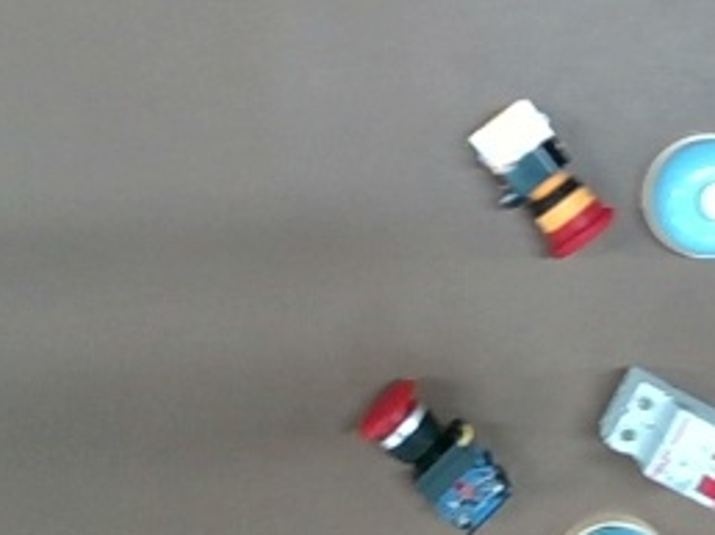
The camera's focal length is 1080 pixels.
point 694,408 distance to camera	0.515 m
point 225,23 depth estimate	0.548 m
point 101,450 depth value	0.586 m
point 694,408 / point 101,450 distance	0.306 m
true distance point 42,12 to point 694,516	0.427 m
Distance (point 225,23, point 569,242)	0.205 m
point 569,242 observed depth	0.514 m
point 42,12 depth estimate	0.557 m
